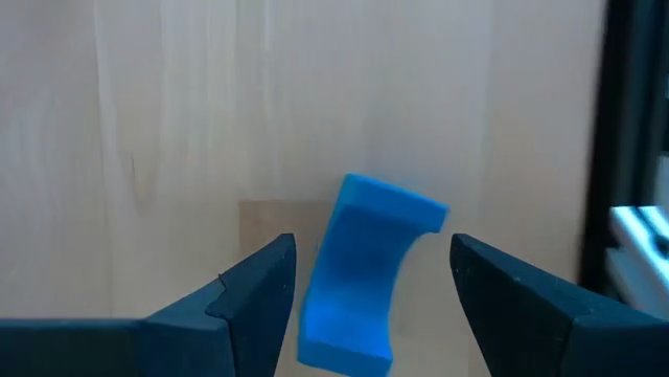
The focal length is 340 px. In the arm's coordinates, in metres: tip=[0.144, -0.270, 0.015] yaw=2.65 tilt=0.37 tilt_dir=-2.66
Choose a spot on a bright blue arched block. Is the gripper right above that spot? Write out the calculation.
Bright blue arched block: at (360, 261)
Where the gripper would land: (362, 247)
Gap right in the picture ≈ -0.001 m
Gap up in the picture ≈ -0.005 m
Picture right, in the arm's axes = (cos(yaw), sin(yaw)) = (cos(2.65), sin(2.65)) = (-0.882, 0.472)
Picture up, in the arm's axes = (-sin(yaw), cos(yaw)) = (-0.472, -0.882)
Move = gap right × picture right + gap up × picture up = -0.001 × (-0.882, 0.472) + (-0.005) × (-0.472, -0.882) = (0.003, 0.004) m
New position = tip + move = (0.144, -0.270) + (0.003, 0.004) = (0.147, -0.266) m
Length of the move = √(0.003² + 0.004²) = 0.005 m
Lined up (within 0.02 m)? 0.005 < 0.02, so yes
